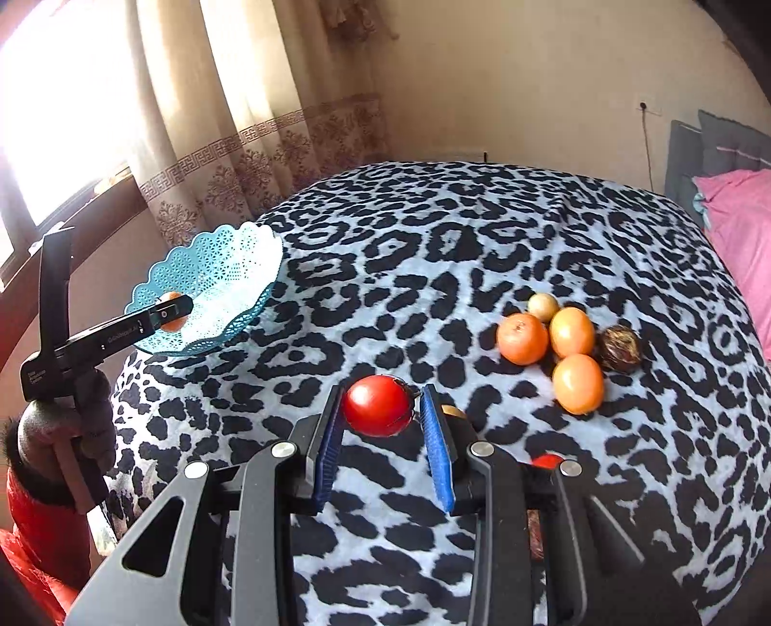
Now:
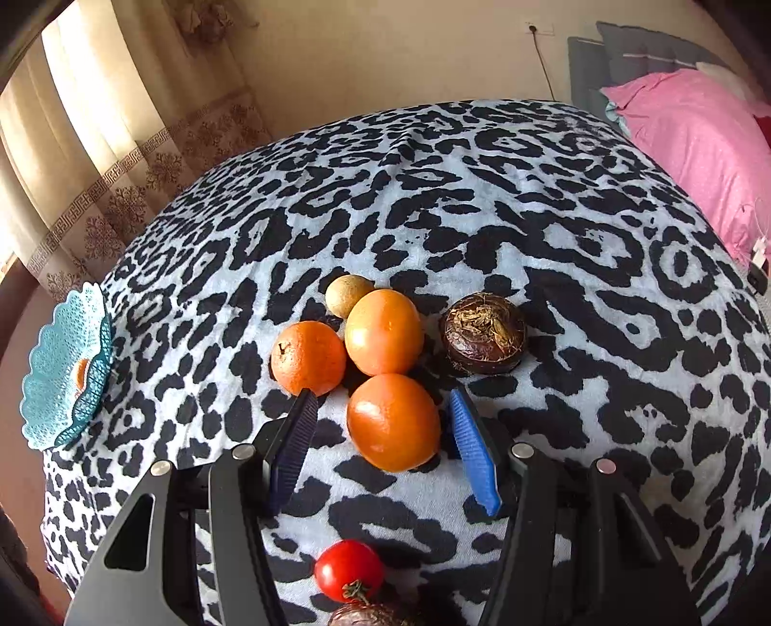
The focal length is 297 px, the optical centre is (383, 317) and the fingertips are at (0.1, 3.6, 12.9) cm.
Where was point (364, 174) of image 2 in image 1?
[533, 222]
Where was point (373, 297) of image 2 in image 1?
[572, 310]
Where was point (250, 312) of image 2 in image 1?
[455, 298]
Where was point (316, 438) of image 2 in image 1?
[519, 391]
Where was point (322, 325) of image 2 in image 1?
[537, 319]
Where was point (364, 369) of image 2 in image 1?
[561, 352]
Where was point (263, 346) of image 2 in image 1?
[472, 325]
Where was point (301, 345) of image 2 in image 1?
[533, 327]
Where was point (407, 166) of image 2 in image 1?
[565, 227]
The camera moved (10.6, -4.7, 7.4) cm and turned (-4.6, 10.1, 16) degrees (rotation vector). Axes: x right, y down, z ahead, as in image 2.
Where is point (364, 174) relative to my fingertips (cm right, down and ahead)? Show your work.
In image 1: (533, 222)
Lens distortion: too large to triangulate
Estimated depth ≈ 26.5 cm
Right of the camera ≈ -1.8 cm
Down from the camera ≈ -14.0 cm
Offset = (right, down, depth) - fingertips = (-1.8, -14.0, 26.5) - (0.1, 3.6, 12.9) = (-1.9, -17.6, 13.6) cm
Between the fingers? no
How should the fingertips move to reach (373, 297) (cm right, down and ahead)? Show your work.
In image 1: (572, 310)
Lens distortion: too large to triangulate
Estimated depth ≈ 13.9 cm
Right of the camera = (x - centre x) · depth / focal length = (373 - 383) · 13.9 / 297 = -0.5 cm
Down from the camera = (y - centre y) · depth / focal length = (297 - 317) · 13.9 / 297 = -0.9 cm
Offset = (right, down, depth) - fingertips = (-0.5, -0.9, 13.9) - (0.1, 3.6, 12.9) = (-0.6, -4.5, 1.0) cm
Between the fingers? no
